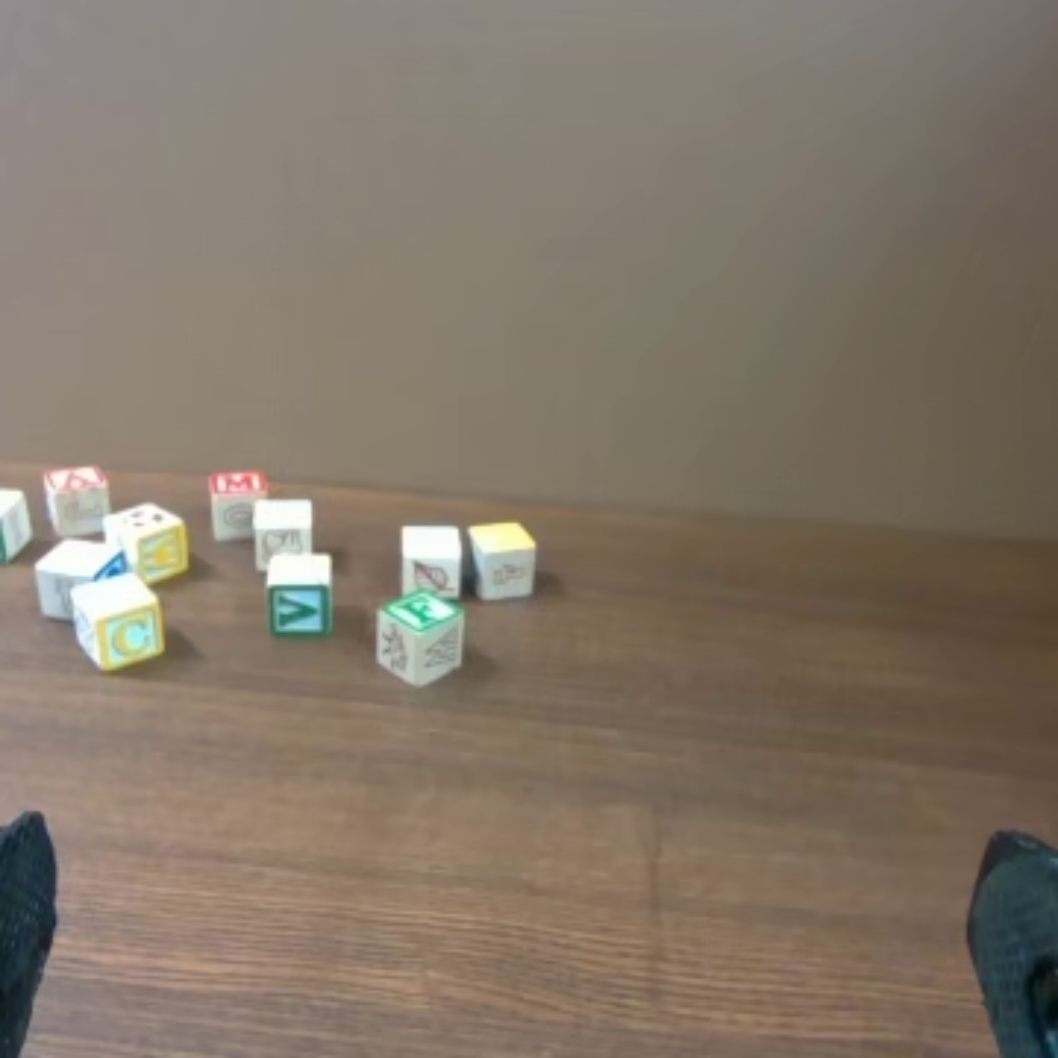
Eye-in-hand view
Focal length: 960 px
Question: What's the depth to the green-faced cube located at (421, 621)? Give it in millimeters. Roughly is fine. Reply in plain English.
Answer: Looks like 434mm.

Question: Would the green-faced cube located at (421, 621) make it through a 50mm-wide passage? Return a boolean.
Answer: true

